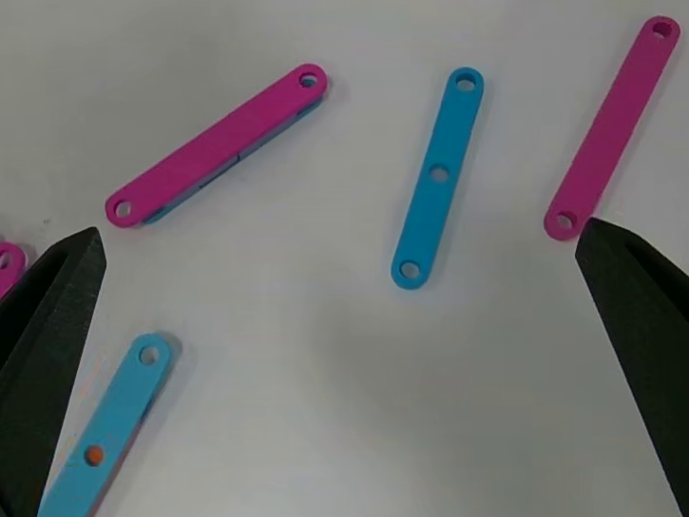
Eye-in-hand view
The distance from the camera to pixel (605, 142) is 302 millimeters.
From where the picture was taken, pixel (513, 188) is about 305 millimeters away.
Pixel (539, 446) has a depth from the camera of 270 millimeters.
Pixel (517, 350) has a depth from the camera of 283 millimeters.
